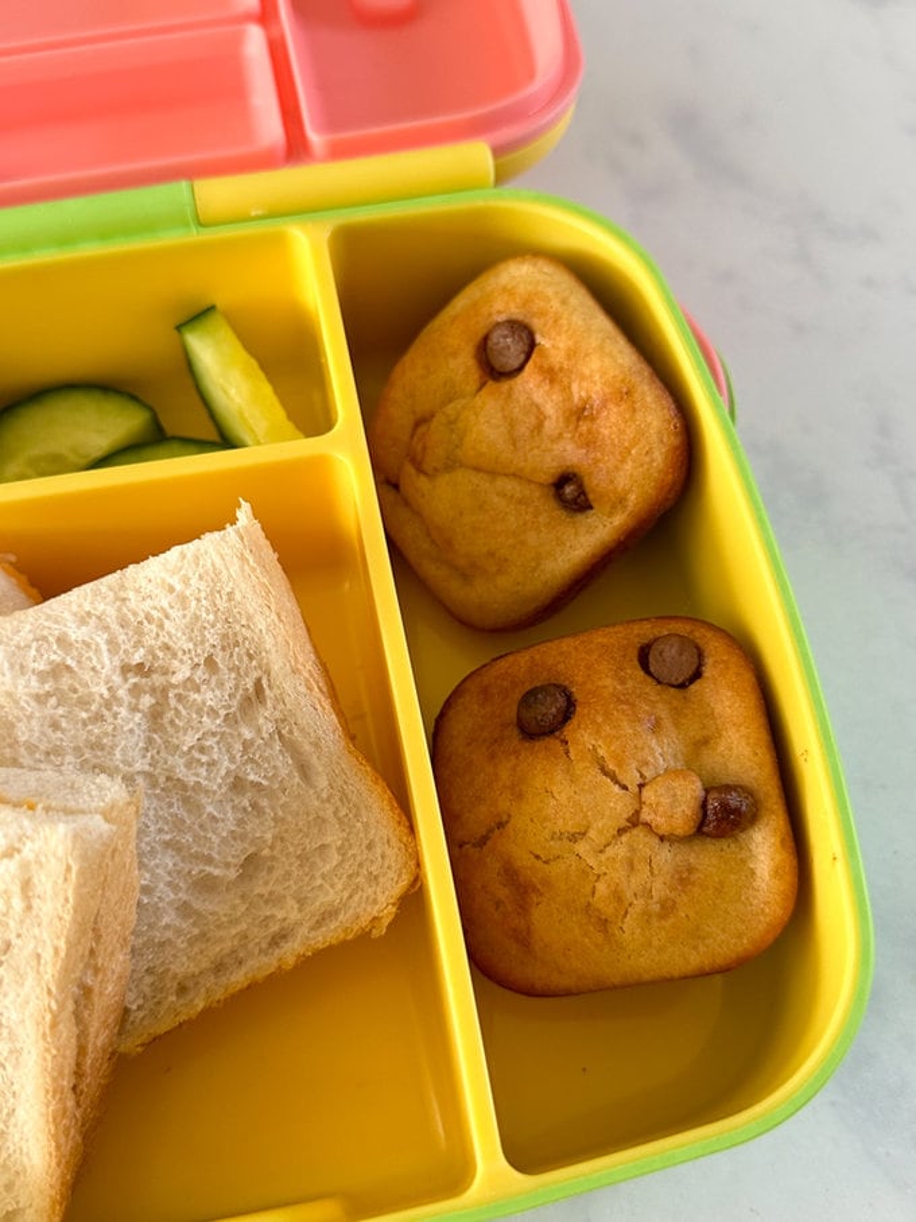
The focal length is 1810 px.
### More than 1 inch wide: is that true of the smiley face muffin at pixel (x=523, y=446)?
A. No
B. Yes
B. Yes

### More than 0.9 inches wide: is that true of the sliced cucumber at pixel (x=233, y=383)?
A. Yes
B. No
B. No

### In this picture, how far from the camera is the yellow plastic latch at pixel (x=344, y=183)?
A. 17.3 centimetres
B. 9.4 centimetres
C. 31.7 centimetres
C. 31.7 centimetres

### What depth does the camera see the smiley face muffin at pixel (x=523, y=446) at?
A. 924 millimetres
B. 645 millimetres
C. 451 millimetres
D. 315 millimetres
D. 315 millimetres

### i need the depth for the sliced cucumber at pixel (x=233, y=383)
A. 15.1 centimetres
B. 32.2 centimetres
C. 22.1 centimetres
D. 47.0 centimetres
B. 32.2 centimetres

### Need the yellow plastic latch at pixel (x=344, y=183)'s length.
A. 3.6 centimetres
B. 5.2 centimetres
B. 5.2 centimetres

